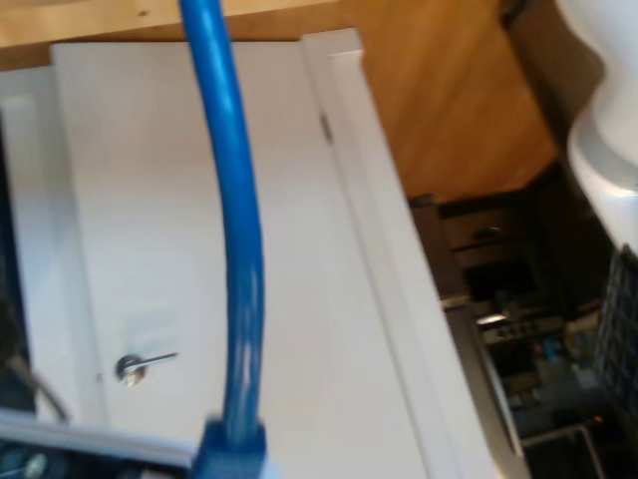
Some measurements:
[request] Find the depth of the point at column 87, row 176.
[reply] 1.76 meters
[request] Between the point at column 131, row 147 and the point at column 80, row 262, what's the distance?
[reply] 0.40 meters
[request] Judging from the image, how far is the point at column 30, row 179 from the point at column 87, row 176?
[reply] 0.15 meters
